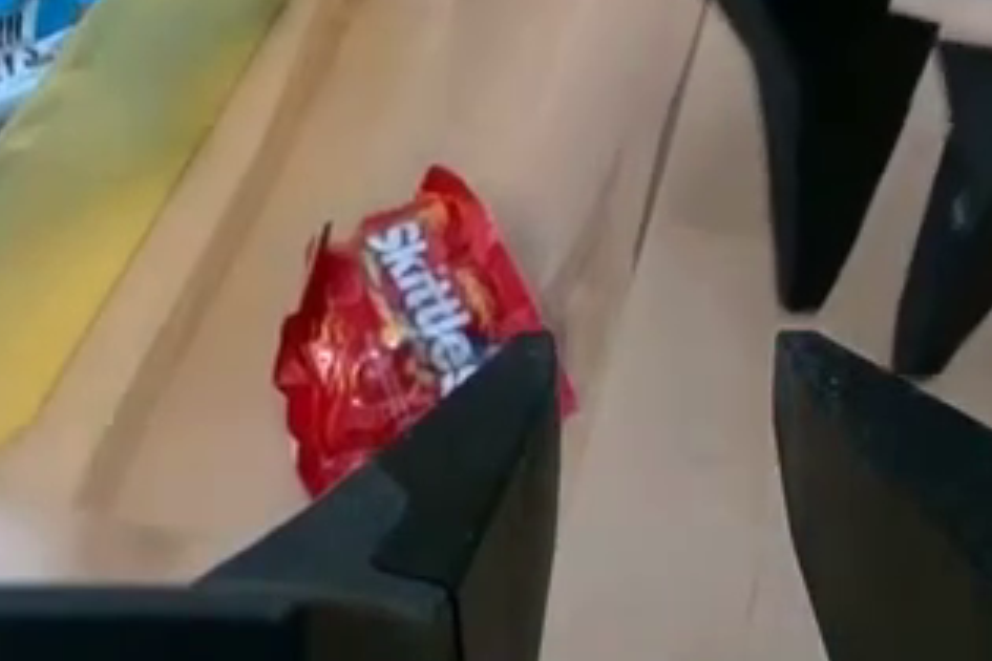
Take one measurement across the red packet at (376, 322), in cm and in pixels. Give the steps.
Physical span ≈ 6.9 cm
Opposite edges: (283, 392), (495, 234)
Span in the image = √((495 - 283)² + (392 - 234)²) = 264 px
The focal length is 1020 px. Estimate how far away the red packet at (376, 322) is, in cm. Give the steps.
Depth = focal length × physical span / span in the image = 1020 × 6.9 / 264 = 26.7 cm
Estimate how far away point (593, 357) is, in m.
0.26
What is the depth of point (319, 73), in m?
0.34
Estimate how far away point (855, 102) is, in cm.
22.6
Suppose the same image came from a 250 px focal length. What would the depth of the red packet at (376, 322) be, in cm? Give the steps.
Depth = focal length × physical span / span in the image = 250 × 6.9 / 264 = 6.5 cm
